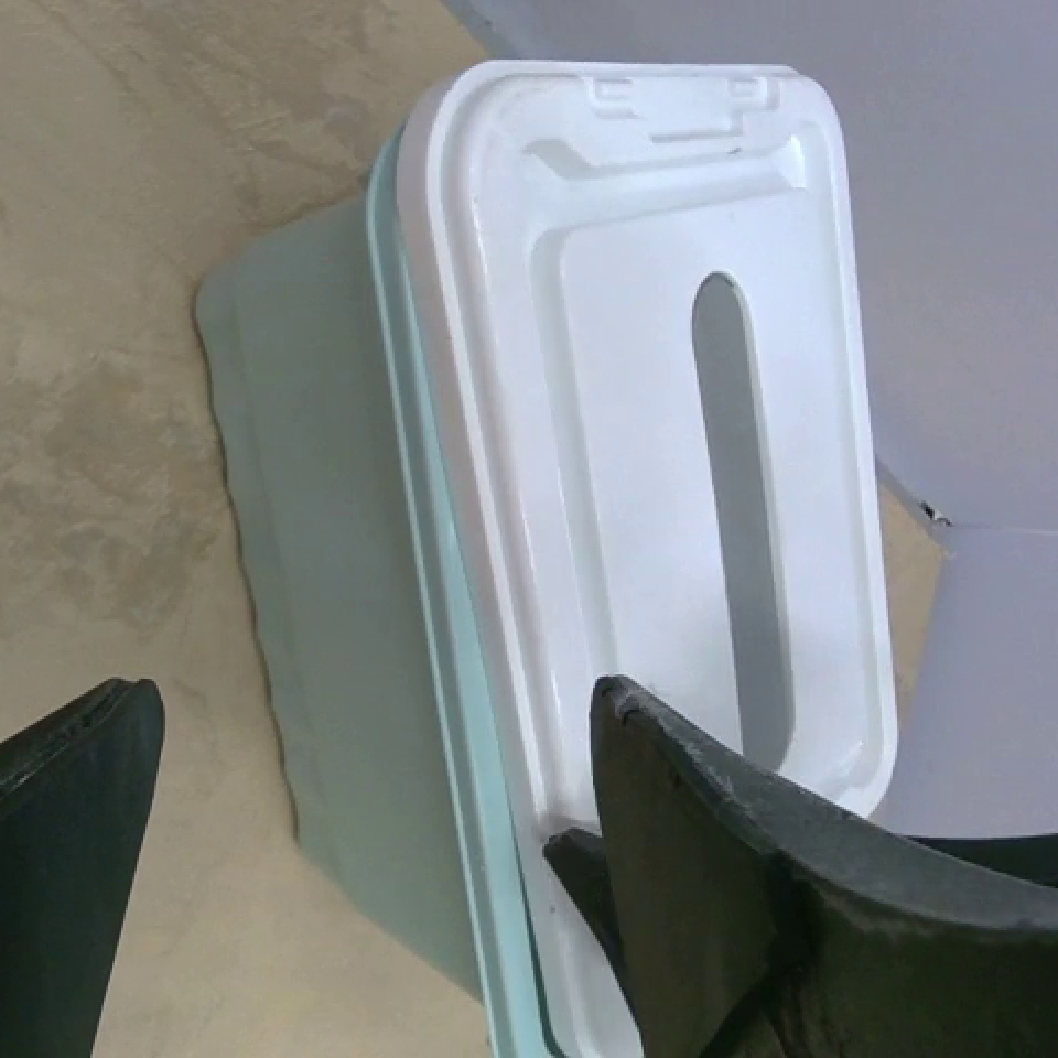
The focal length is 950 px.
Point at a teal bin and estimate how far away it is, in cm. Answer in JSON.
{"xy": [307, 307], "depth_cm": 26.9}
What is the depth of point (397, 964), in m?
0.439
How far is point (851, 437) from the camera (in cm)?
35.0
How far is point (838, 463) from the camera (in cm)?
34.8
